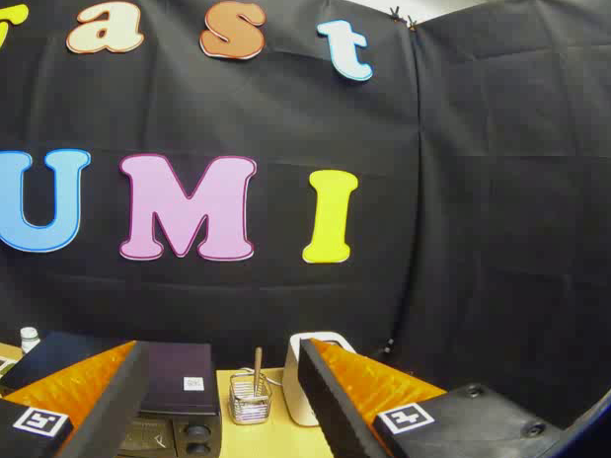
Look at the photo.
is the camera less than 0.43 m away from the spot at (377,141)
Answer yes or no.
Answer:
No
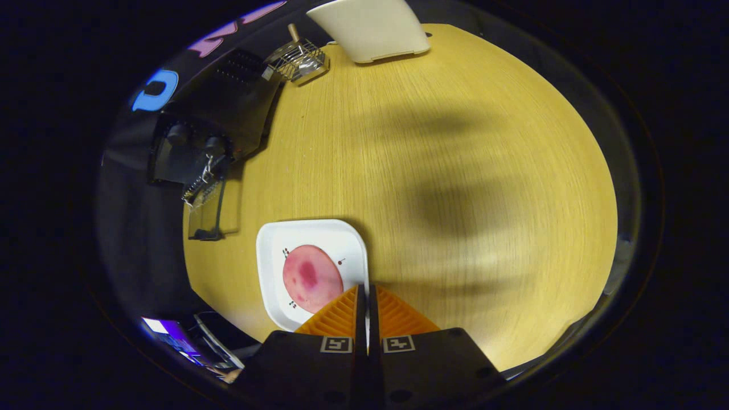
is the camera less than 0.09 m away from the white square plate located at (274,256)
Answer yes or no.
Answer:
No
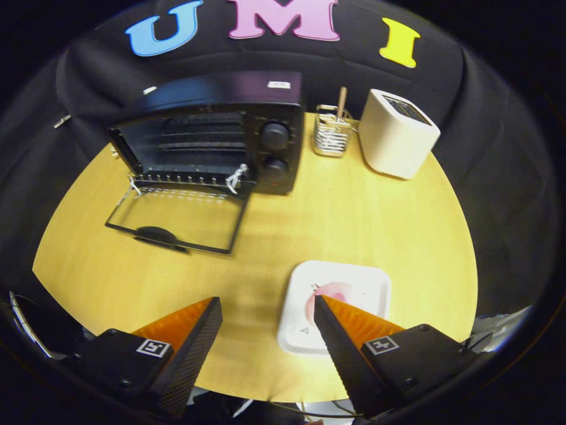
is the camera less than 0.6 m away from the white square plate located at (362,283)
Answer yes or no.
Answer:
Yes
